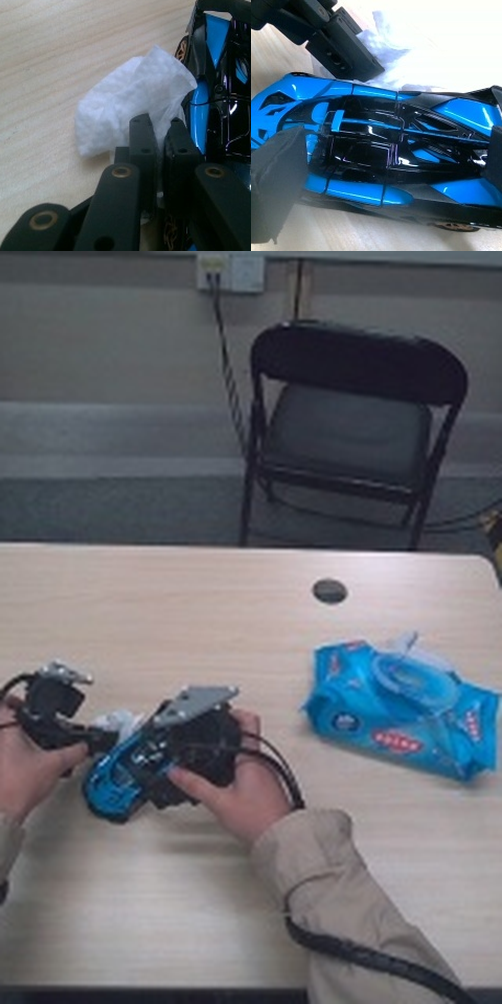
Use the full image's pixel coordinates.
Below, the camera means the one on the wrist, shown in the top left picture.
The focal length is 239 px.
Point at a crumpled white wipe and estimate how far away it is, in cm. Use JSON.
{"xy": [128, 97], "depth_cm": 9.5}
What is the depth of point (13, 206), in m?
0.10
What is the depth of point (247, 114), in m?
0.10
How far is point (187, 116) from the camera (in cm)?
10.1
